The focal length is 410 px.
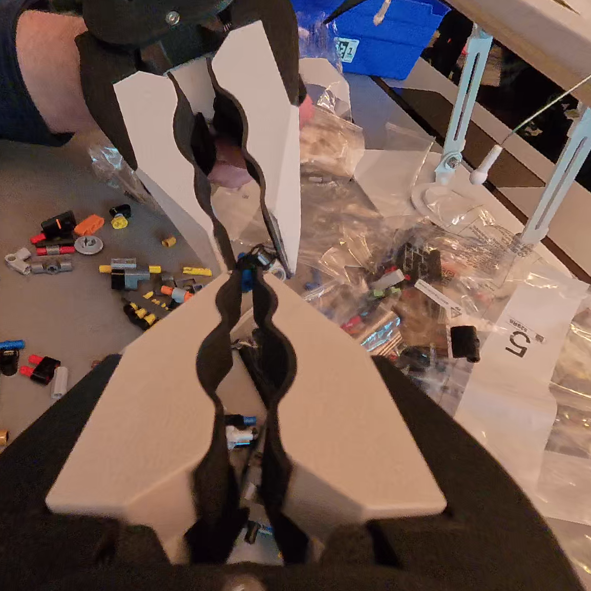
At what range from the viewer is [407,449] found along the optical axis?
0.07 m

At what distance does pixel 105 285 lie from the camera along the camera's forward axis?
0.26 m

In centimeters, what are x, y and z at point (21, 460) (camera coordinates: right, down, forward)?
(-4.7, 2.8, 6.3)

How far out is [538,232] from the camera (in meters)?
0.39

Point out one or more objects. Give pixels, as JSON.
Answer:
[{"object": "small black connector", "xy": [259, 259]}]

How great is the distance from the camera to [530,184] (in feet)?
1.85

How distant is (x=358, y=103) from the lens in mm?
596

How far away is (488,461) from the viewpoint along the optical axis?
74 millimetres

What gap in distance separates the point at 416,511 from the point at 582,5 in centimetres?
34.9

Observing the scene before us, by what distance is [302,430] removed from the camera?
0.07 meters

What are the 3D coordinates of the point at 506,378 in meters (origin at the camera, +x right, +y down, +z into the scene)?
(0.121, 0.051, 0.259)

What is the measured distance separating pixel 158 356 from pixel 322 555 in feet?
0.17

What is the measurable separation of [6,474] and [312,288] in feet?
0.86

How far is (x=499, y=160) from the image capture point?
0.59 meters
